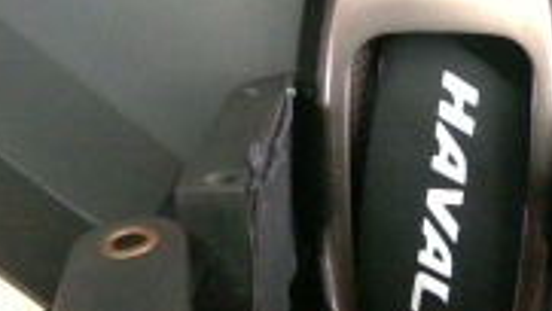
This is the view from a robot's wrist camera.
Along the viewing direction, how far away is the car key fob at (434, 181)?
8.5 centimeters, roughly.
The point at (4, 92) to the car key fob at (434, 181), how far?
~7.0 centimeters
How far off is the point at (108, 248) from the point at (175, 263)?
Roughly 0.8 centimeters in a straight line.
Give me the range from the camera to the point at (443, 294).
Somewhere near 8.7 centimeters.
Say the depth of the point at (108, 248).
Estimated at 6.9 centimeters.
